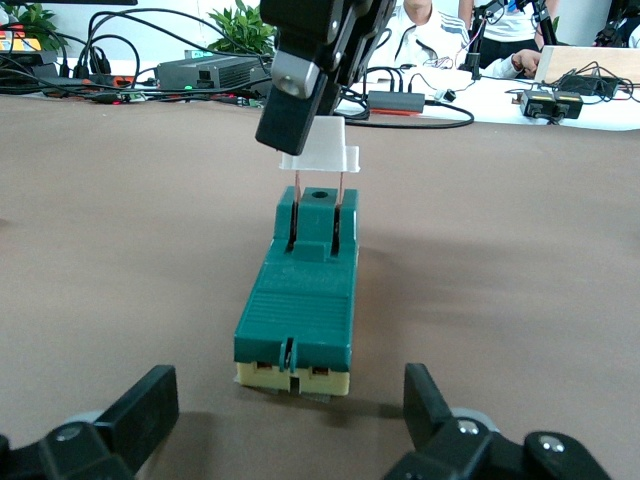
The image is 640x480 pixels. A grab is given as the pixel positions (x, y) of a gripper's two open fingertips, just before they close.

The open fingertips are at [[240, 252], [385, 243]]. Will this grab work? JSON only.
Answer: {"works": true}

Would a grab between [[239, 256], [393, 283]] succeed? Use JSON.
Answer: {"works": true}

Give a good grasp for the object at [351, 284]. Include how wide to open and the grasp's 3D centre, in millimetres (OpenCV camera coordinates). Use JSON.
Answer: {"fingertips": [[242, 278], [377, 290]], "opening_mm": 66, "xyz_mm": [-7, 19, 188]}

